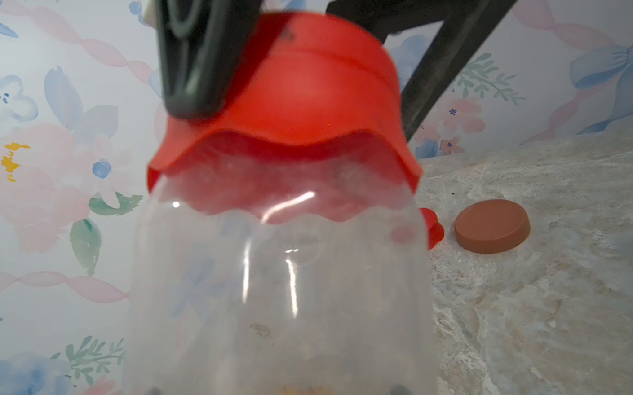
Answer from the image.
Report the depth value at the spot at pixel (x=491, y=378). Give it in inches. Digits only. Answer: 11.8
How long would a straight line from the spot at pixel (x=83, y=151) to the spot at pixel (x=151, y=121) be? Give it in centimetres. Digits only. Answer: 13.0
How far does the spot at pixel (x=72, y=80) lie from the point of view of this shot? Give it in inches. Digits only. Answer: 18.2
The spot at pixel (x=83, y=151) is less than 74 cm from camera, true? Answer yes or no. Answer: yes
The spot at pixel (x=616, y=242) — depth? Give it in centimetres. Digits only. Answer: 36.3
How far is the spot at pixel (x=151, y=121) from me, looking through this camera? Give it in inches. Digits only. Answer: 21.6
